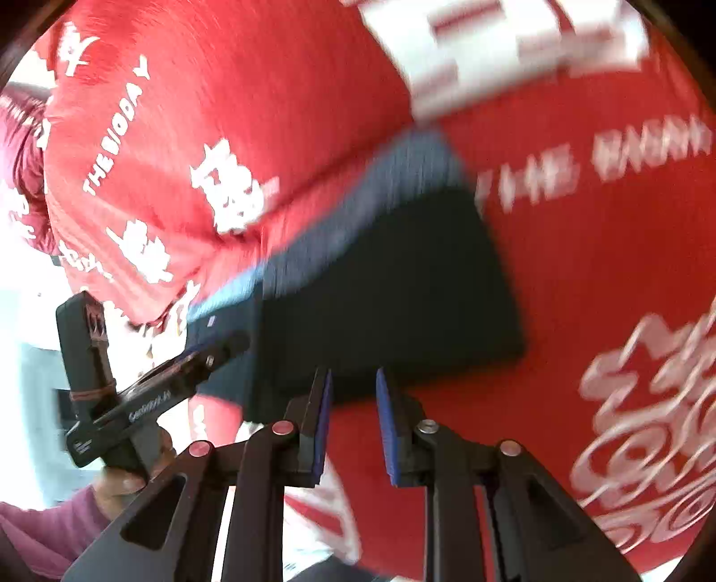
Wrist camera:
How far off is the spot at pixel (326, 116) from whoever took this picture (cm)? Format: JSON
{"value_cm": 23.3}
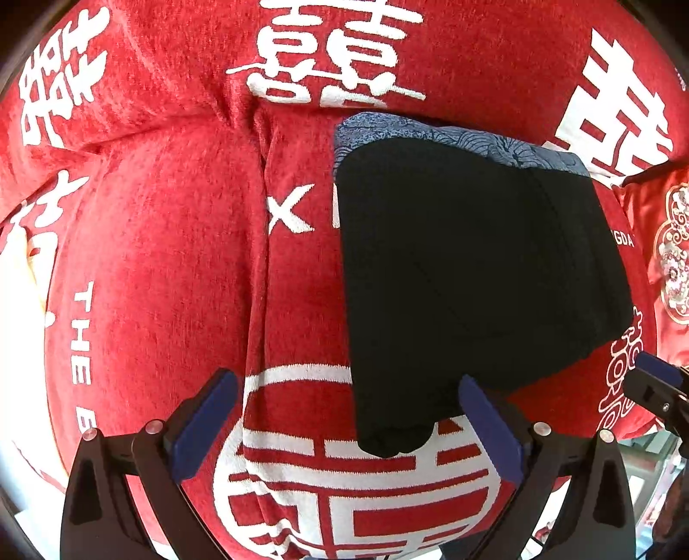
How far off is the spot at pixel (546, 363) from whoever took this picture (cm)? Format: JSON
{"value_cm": 13.1}
